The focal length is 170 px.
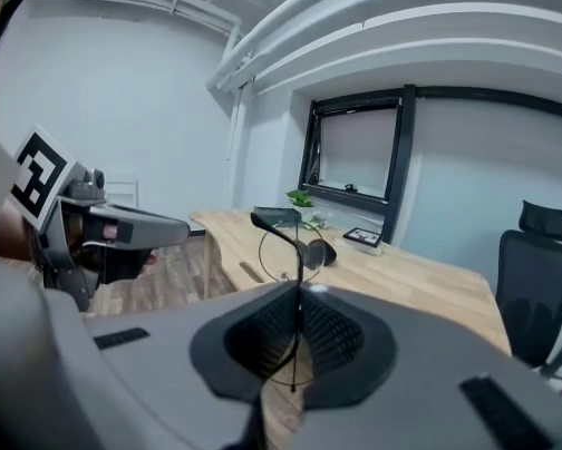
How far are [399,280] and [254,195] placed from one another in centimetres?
161.7

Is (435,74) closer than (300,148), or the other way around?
(435,74)

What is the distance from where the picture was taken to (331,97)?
1.229 m

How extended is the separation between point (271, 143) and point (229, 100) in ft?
3.518

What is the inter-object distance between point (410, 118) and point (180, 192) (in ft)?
8.019

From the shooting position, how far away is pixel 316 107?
138.1 centimetres

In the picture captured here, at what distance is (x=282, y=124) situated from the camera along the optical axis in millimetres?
1375

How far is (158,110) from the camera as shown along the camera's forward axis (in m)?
1.465

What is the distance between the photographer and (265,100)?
1557 mm

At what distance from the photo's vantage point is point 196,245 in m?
2.064

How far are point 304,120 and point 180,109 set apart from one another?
4.917ft

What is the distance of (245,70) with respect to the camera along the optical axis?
1232 millimetres

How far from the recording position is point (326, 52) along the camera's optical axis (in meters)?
0.841

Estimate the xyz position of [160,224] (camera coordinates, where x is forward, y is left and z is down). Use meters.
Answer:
(0.156, 0.123, 0.002)

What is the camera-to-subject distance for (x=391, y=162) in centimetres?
96.7

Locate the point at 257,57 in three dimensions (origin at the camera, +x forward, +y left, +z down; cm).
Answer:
(104.3, 26.0, -143.1)

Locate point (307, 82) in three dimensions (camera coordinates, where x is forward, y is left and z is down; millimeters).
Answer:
(1094, -189, -1179)

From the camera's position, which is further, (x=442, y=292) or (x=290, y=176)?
(x=290, y=176)

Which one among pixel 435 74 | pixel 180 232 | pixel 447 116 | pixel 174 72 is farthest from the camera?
pixel 174 72

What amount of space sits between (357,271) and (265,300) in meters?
0.548

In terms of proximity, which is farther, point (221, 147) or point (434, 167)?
point (221, 147)

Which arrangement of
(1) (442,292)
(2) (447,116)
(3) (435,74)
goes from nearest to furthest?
(1) (442,292), (3) (435,74), (2) (447,116)

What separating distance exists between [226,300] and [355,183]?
60.66 inches
